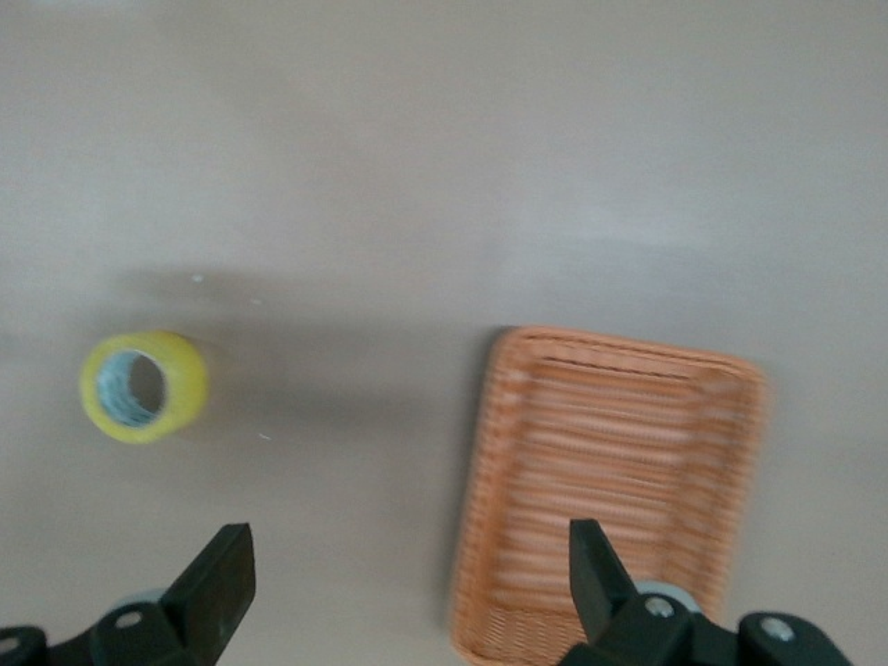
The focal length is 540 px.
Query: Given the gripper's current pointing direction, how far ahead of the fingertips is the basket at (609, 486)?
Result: roughly 37.1 cm
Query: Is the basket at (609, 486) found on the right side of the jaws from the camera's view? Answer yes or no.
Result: yes
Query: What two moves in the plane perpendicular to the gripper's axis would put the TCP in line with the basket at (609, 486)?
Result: right 18.1 cm, then down 13.9 cm
